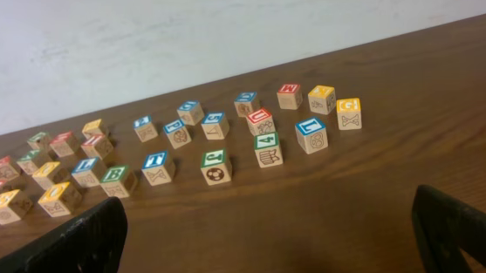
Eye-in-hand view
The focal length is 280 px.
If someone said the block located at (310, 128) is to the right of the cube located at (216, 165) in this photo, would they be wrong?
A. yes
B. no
B
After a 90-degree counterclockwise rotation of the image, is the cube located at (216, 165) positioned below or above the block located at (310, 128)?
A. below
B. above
A
